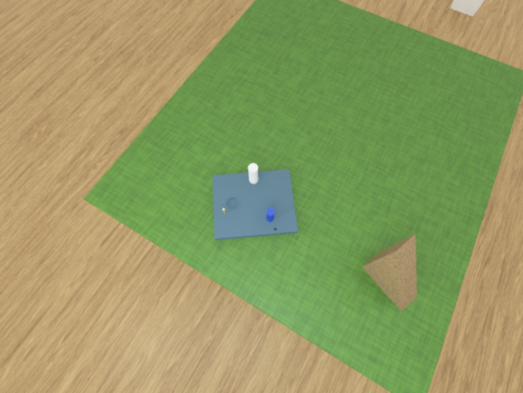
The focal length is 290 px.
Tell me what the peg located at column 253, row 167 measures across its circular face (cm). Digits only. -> 2
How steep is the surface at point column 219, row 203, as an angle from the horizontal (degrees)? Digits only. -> 0
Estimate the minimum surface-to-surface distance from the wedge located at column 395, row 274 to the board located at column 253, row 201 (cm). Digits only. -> 16
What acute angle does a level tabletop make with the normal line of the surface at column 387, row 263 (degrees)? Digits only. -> 0
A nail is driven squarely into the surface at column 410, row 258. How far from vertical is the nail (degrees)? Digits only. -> 56
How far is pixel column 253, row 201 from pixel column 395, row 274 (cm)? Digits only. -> 33
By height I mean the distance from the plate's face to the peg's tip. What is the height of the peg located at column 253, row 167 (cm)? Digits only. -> 6
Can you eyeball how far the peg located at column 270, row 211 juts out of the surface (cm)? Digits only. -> 5
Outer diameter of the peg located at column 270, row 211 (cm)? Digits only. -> 2
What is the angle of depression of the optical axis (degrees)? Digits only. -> 68
